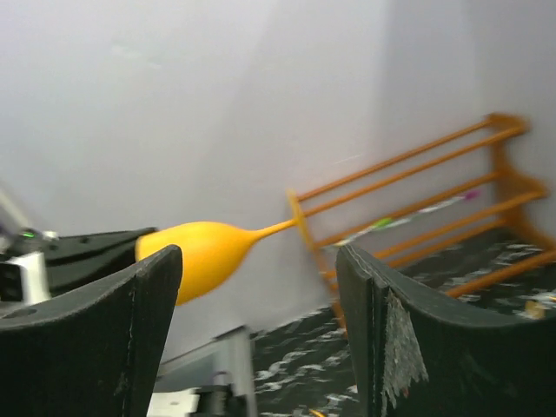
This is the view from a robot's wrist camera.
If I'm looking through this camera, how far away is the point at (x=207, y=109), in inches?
Roughly 27.4 in.
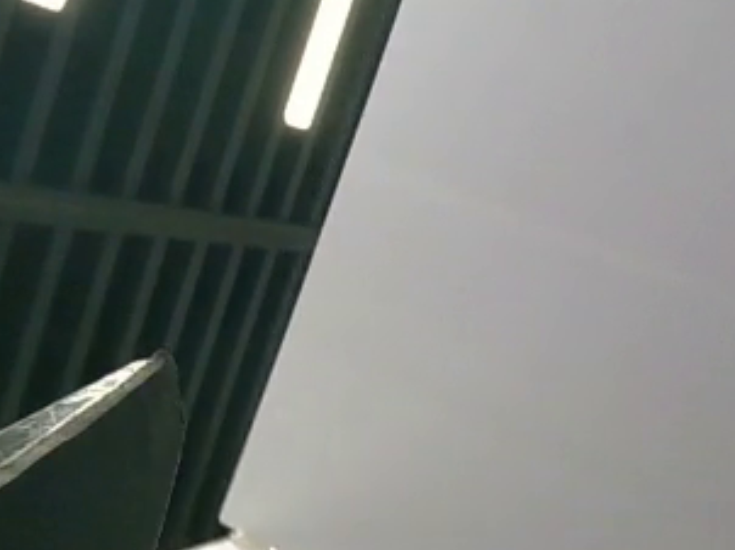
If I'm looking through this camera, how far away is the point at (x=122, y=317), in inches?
Roughly 96.2 in.
